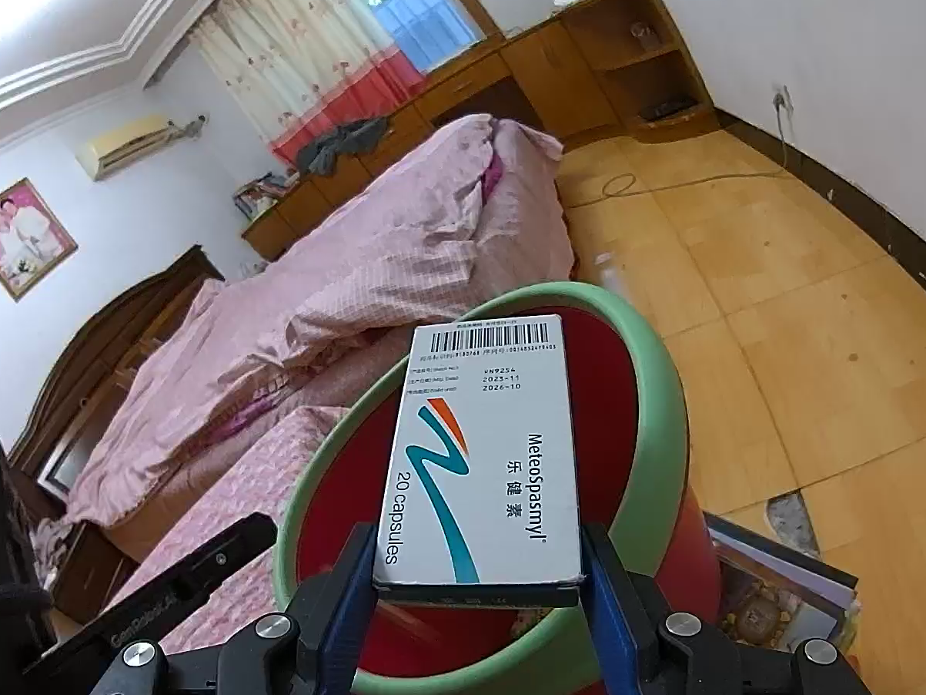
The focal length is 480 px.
Could you tell me whether the white medicine box near <486, 454> would fit into a gap 2.2 cm wide?
1) No
2) Yes
Answer: 1
What's the 3D distance the white medicine box near <486, 454> to the bin near <663, 377>?
1) 10 cm
2) 18 cm
3) 5 cm
Answer: 1
